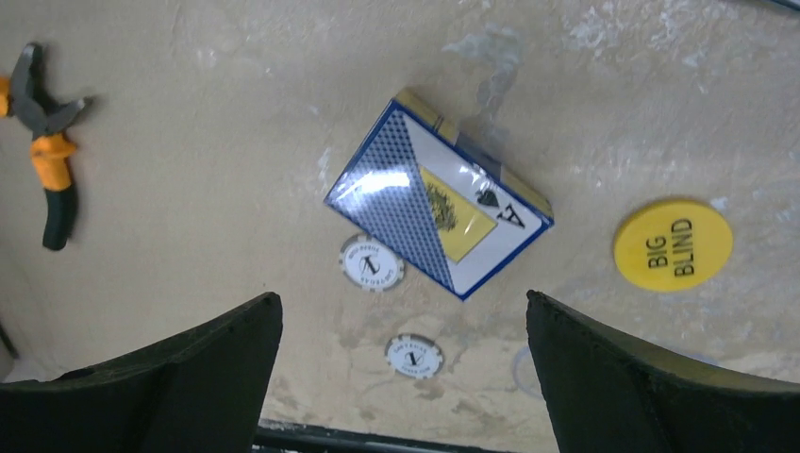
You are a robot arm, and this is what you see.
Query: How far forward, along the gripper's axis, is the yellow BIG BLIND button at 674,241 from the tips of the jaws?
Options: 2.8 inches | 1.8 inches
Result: 1.8 inches
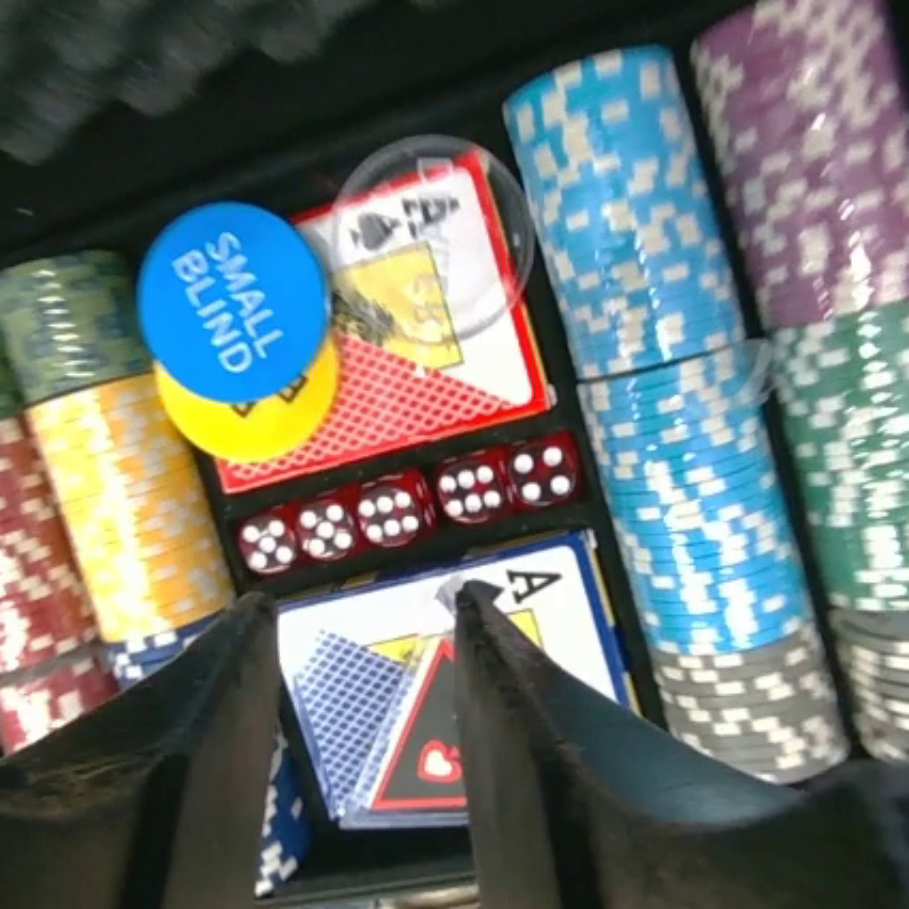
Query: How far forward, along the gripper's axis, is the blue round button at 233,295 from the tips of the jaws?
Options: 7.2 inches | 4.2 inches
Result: 4.2 inches
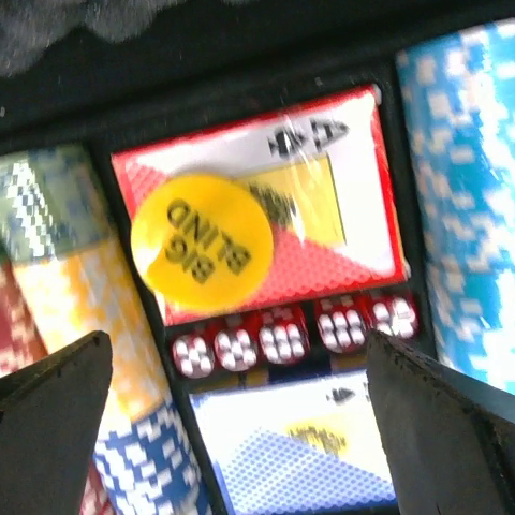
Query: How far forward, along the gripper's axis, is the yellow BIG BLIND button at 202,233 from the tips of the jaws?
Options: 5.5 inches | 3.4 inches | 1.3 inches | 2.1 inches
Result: 1.3 inches
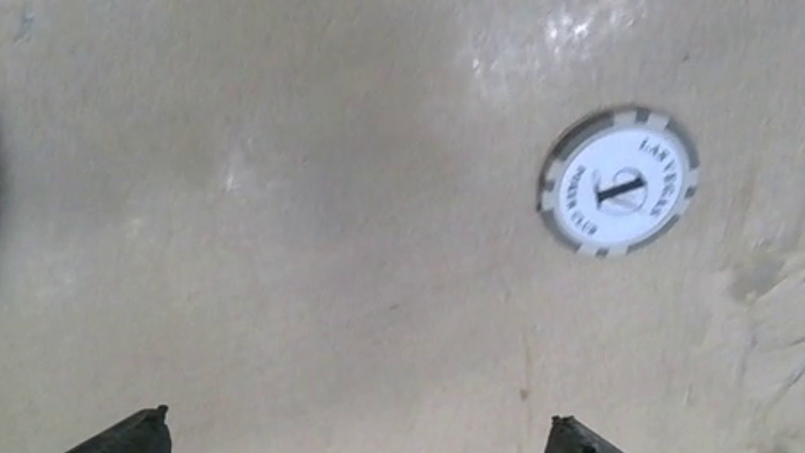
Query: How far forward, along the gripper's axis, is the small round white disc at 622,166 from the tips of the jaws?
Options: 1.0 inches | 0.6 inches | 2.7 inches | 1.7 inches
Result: 2.7 inches
